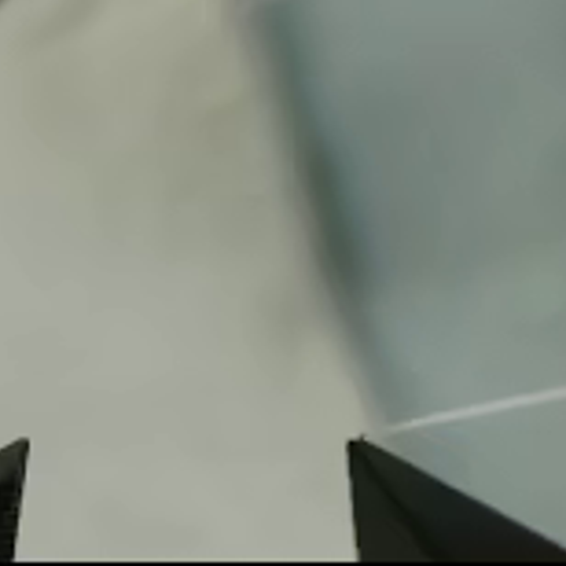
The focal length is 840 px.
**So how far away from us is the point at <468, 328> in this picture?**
I'd estimate 220 millimetres.

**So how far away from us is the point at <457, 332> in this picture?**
I'd estimate 222 millimetres.

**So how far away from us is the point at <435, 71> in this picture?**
I'd estimate 208 millimetres.

